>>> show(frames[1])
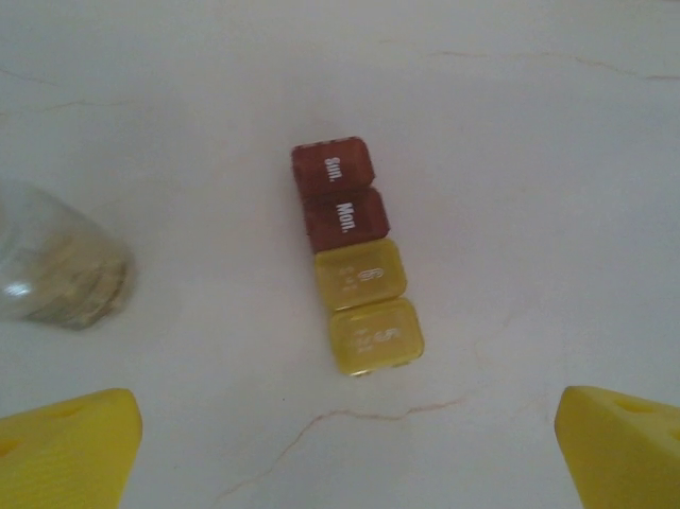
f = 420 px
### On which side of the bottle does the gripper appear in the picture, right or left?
right

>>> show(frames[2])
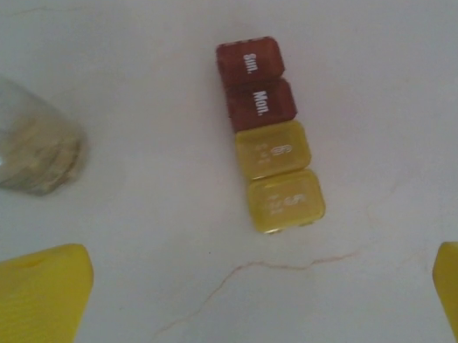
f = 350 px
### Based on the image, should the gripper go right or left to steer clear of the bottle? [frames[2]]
right

